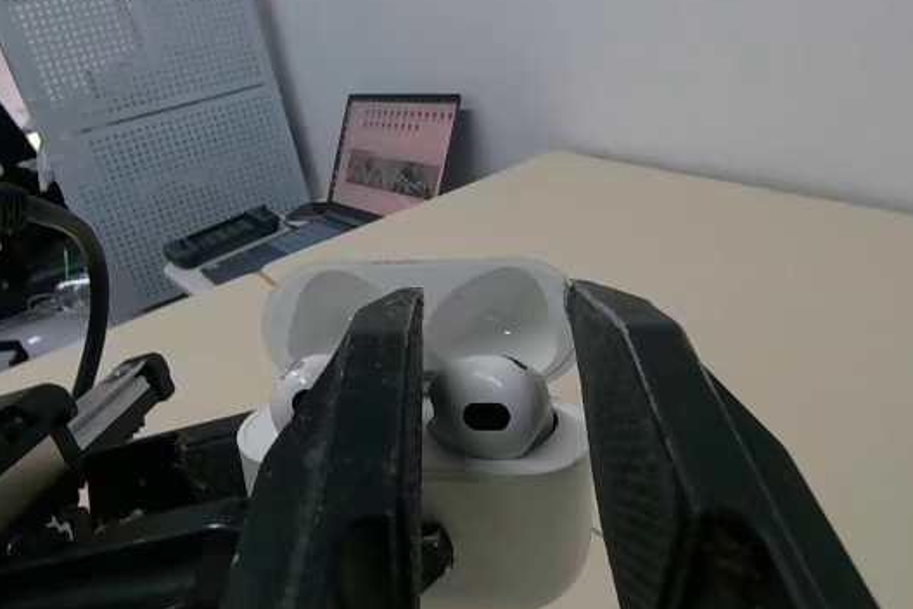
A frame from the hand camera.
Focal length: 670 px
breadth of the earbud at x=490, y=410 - 0.7 inches
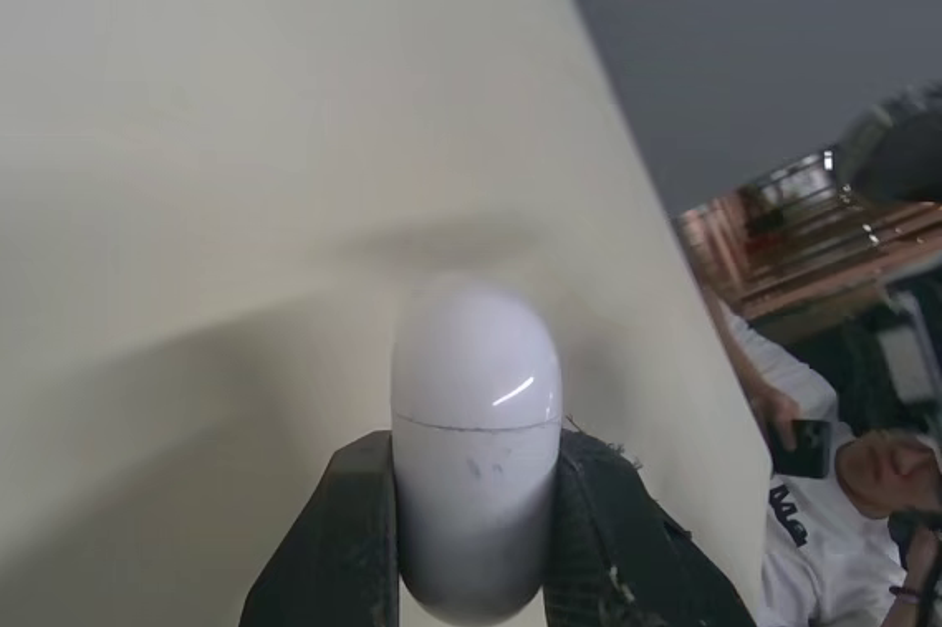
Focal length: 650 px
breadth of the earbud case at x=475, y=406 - 0.8 inches
